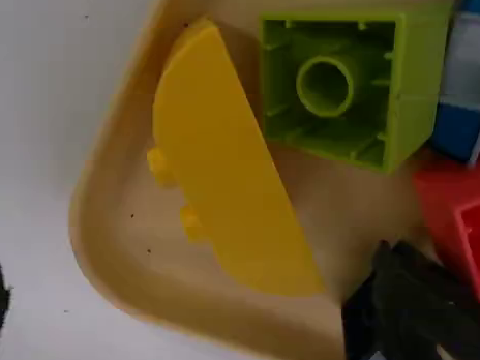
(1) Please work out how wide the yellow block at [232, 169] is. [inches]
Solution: 0.8 in
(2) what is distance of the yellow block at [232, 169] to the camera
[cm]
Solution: 8.5 cm
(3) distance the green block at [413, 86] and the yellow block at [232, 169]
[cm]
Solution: 4.0 cm
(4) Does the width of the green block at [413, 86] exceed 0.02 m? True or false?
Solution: true
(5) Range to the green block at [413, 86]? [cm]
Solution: 8.1 cm
